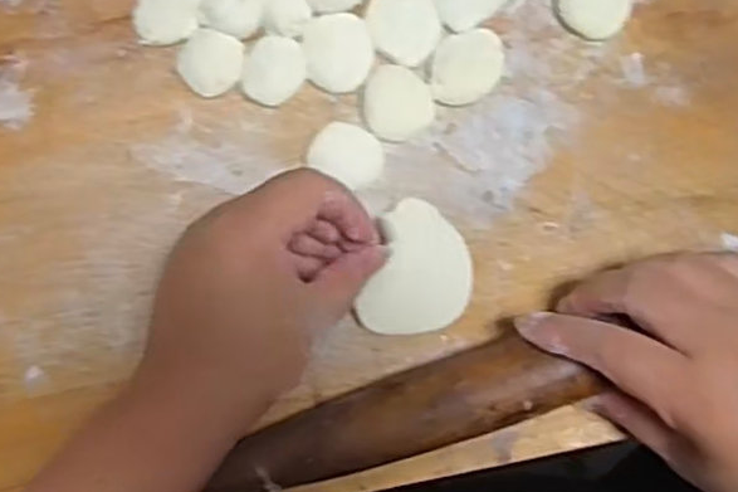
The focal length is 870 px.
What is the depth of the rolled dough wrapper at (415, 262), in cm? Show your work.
Opposite edges: (412, 197), (412, 336)
Real size ~ 6.3 cm
Apparent size = 336 - 197 = 139 px
Distance from the camera = focal length * real size / apparent size = 870 * 6.3 / 139 = 39.4 cm
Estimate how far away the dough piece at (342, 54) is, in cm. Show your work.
Opposite edges: (337, 13), (337, 94)
Real size ~ 3.7 cm
Apparent size = 94 - 13 = 81 px
Distance from the camera = focal length * real size / apparent size = 870 * 3.7 / 81 = 39.7 cm
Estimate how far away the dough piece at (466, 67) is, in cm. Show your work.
Opposite edges: (467, 31), (466, 105)
Real size ~ 3.4 cm
Apparent size = sqrt((467 - 466)**2 + (105 - 31)**2) = 74 px
Distance from the camera = focal length * real size / apparent size = 870 * 3.4 / 74 = 40.0 cm
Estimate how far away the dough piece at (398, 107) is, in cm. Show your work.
Opposite edges: (398, 65), (398, 142)
Real size ~ 3.5 cm
Apparent size = 142 - 65 = 77 px
Distance from the camera = focal length * real size / apparent size = 870 * 3.5 / 77 = 39.5 cm
